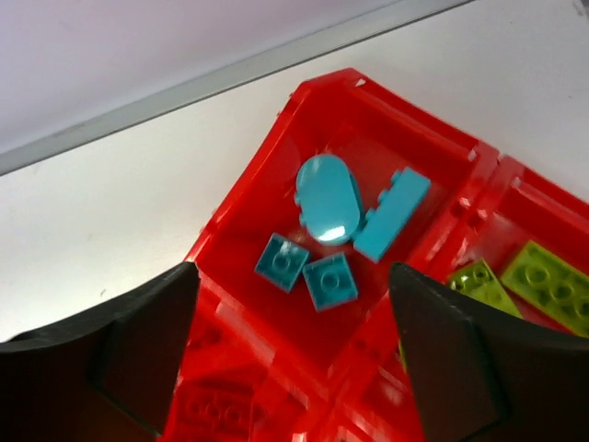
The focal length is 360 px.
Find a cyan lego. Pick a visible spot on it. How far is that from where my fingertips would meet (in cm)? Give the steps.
Where the fingertips would meet: pixel (291, 270), depth ≈ 14.9 cm
Cyan lego: pixel (281, 262), depth ≈ 26.8 cm
Forward = object depth - fingertip depth = 26.8 - 14.9 = 11.9 cm
Right of the fingertips ≈ -0.8 cm
Down from the fingertips ≈ 1.1 cm
Total distance = √(forward² + right² + down²) = √(11.9² + (-0.8)² + 1.1²) = 12.0 cm
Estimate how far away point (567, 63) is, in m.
0.26
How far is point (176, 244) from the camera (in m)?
0.32
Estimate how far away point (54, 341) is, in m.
0.07
